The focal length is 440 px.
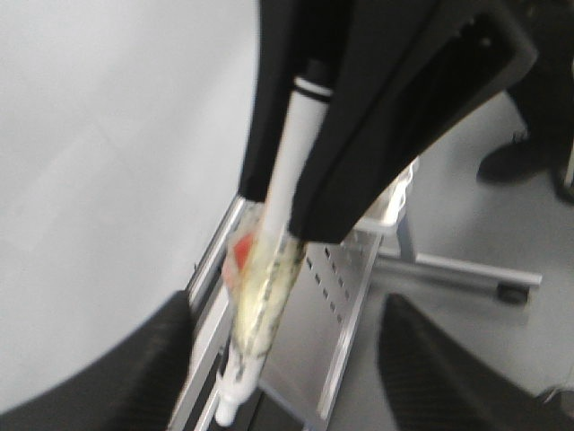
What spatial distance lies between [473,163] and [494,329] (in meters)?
0.501

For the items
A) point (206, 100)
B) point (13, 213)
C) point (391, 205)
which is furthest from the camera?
point (391, 205)

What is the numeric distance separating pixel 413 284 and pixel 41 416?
1154 mm

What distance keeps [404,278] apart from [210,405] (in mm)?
862

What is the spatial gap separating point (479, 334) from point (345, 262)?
54.1 cm

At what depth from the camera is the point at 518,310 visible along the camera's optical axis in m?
1.029

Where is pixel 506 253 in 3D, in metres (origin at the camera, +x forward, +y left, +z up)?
(1.120, -0.549, -0.140)

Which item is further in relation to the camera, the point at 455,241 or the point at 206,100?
the point at 455,241

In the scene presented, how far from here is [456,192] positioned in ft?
4.152

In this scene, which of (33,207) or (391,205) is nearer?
(33,207)

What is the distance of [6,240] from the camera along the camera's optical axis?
205mm

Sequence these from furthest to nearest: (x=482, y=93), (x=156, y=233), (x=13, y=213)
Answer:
(x=156, y=233) → (x=13, y=213) → (x=482, y=93)

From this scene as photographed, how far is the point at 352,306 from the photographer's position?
71.8cm

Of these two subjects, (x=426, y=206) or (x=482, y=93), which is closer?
(x=482, y=93)

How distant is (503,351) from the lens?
0.984 m

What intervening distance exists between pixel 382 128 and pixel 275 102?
2.8 cm

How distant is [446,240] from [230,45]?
1.002 metres

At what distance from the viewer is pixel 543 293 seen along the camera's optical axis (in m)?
1.034

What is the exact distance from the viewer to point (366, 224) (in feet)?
1.932

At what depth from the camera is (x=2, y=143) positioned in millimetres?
198

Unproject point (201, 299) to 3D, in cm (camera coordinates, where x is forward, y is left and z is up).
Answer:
(33.9, 6.6, -7.8)

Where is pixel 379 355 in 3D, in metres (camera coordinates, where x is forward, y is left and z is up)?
(0.122, -0.025, -0.043)

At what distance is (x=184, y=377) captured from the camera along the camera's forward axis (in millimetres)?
131
